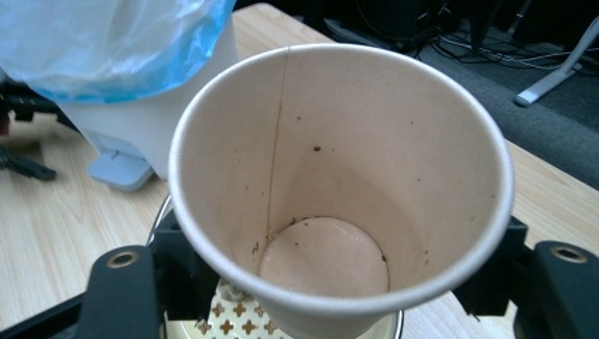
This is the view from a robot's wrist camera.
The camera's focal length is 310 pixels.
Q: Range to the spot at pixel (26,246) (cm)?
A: 31.6
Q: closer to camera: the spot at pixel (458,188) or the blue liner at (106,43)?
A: spot at pixel (458,188)
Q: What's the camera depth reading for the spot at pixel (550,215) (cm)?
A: 33.4
